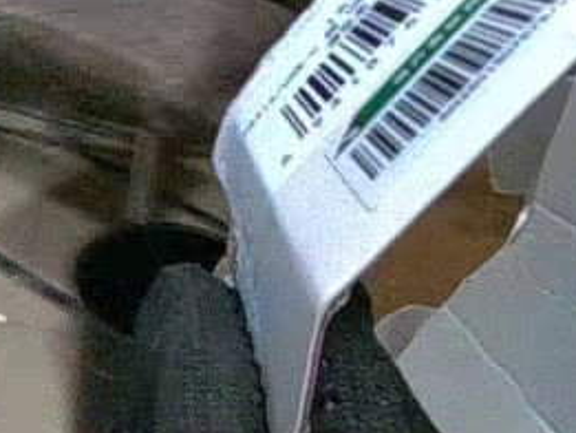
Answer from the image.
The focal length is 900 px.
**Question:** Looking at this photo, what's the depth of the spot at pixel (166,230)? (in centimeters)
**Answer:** Roughly 106.2 centimeters

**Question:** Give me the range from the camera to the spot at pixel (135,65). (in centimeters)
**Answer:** Roughly 102.4 centimeters

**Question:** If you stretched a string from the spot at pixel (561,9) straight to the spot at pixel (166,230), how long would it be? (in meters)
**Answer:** Roughly 1.010 meters

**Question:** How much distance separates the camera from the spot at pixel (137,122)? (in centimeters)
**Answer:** Roughly 104.1 centimeters

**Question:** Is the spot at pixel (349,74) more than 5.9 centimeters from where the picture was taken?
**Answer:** Yes

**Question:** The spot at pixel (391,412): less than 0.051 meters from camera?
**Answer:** No

